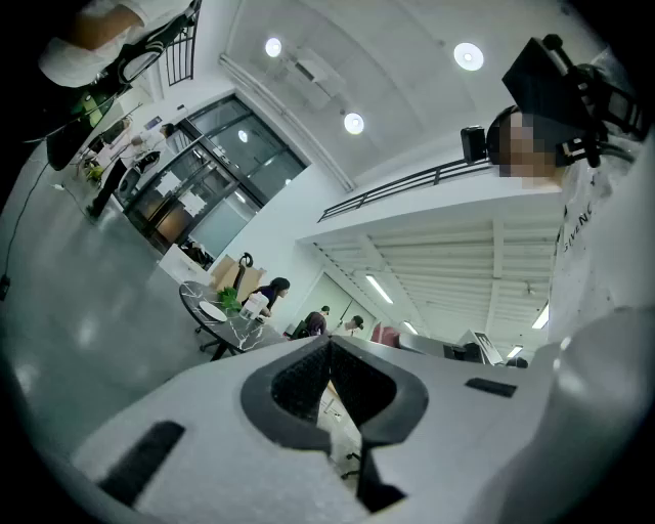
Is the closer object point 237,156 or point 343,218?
point 343,218

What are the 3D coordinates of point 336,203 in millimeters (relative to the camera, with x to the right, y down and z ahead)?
(257, -1826, 4732)

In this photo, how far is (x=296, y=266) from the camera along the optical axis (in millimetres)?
4004

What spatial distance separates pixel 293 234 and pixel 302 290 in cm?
150.4

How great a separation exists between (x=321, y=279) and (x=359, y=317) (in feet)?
7.703

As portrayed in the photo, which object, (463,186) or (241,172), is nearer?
(463,186)

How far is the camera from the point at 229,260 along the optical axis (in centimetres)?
305.7

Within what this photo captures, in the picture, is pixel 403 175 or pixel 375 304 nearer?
pixel 403 175

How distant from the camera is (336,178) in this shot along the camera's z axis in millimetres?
4597

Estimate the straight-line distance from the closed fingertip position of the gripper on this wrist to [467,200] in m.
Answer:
1.765

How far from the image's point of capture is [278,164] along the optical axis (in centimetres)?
407.3

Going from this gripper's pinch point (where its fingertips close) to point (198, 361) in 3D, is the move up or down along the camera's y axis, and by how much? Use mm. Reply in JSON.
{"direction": "down", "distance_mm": 1023}

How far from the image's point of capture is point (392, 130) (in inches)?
113.75

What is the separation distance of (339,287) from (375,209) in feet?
10.640

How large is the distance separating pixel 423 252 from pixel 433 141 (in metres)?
2.619

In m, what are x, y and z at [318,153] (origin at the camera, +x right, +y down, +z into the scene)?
(-0.278, -3.215, 4.066)

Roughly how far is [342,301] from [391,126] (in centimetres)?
515.4

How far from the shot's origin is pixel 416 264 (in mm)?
2520

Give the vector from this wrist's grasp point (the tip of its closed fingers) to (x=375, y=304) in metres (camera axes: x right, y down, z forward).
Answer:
(1.816, 1.662, 5.630)

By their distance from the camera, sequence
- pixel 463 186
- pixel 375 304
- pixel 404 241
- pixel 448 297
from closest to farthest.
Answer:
pixel 463 186
pixel 404 241
pixel 448 297
pixel 375 304

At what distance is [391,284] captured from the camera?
328.6cm

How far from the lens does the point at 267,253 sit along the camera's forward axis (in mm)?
3581

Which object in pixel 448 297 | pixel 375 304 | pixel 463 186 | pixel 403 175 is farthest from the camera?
pixel 375 304

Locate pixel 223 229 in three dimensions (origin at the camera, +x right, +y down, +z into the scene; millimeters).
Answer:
(-2539, -748, 3306)

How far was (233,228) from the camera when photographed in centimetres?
343.9

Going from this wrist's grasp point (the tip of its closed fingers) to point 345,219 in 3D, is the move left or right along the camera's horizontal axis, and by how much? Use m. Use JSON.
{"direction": "right", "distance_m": 0.295}

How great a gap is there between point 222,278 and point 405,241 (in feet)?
11.744
